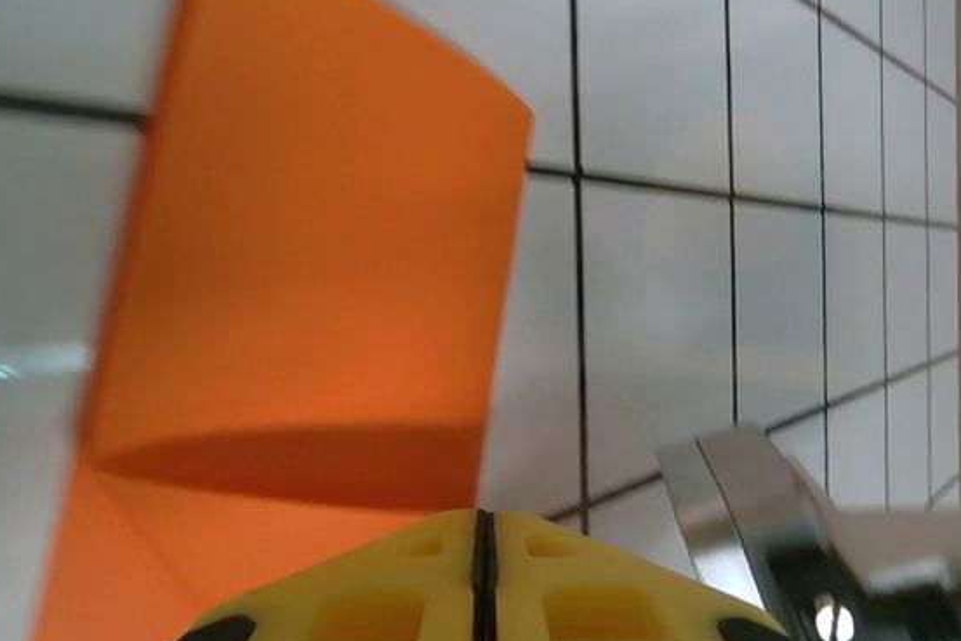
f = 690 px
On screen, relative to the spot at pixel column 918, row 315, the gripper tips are lower.
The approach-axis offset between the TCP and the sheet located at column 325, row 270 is 6.5cm.
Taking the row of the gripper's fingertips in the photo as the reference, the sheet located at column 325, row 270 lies above it.
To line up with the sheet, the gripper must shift left.
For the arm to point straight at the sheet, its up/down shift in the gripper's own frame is 1.1cm up.
